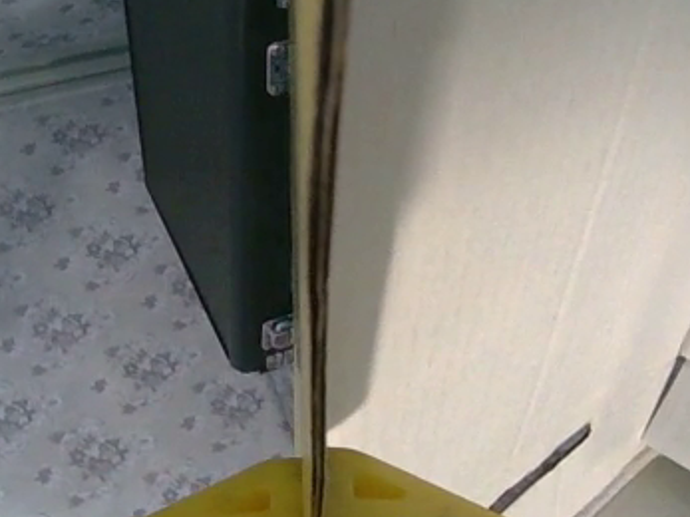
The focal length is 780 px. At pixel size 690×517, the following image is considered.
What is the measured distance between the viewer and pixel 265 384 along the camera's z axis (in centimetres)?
73.7

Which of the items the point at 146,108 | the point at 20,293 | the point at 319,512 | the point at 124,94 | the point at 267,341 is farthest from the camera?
the point at 124,94

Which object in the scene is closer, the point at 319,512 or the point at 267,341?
the point at 319,512

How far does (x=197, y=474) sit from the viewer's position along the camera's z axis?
0.702m

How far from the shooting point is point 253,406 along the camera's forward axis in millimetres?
730

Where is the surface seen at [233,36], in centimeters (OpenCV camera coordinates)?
(-4.7, -9.3, 31.8)

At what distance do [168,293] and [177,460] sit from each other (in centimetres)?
15.1

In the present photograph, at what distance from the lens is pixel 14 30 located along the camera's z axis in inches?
25.81

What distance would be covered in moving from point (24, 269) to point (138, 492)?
22.2 cm

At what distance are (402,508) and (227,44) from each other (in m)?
0.275

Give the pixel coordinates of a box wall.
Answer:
(595, 22)

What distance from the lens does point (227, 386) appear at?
0.726 m

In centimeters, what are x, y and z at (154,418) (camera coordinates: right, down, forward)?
(-17.2, 14.3, 70.0)

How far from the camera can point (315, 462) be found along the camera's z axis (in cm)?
8.5

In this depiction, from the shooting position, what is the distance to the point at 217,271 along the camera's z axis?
0.461 m

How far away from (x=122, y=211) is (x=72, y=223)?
0.047 m

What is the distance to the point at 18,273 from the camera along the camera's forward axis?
2.260ft
